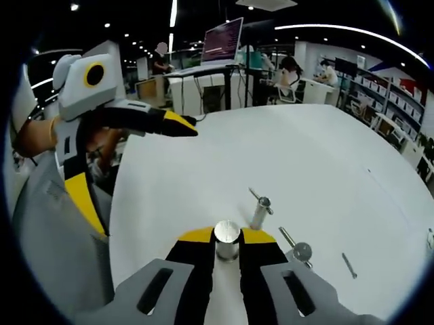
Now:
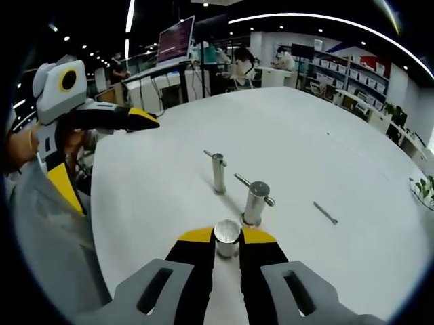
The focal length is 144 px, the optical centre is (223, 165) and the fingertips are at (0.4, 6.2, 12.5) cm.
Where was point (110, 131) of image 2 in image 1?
[141, 133]
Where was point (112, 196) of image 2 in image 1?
[136, 196]
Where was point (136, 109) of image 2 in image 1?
[173, 113]
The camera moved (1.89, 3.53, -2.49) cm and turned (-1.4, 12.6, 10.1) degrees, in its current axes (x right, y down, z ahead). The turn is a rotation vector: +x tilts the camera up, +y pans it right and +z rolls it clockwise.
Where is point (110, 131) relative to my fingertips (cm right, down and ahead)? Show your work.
In image 1: (141, 133)
Lens distortion: too large to triangulate
Depth: about 15.2 cm
Right of the camera: about -16.0 cm
Down from the camera: about -4.8 cm
From the fingertips = (right, down, depth) - fingertips = (-16.0, -4.8, 15.2) - (0.4, 6.2, 12.5) = (-16.4, -11.0, 2.7) cm
Would closing now pinch that exact spot? no
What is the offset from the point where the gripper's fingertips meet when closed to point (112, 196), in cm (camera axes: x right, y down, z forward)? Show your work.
In image 1: (136, 196)
Lens distortion: too large to triangulate
Depth: about 19.2 cm
Right of the camera: about -19.5 cm
Down from the camera: about 5.3 cm
From the fingertips = (right, down, depth) - fingertips = (-19.5, 5.3, 19.2) - (0.4, 6.2, 12.5) = (-19.9, -0.9, 6.7) cm
Would closing now pinch that exact spot? no
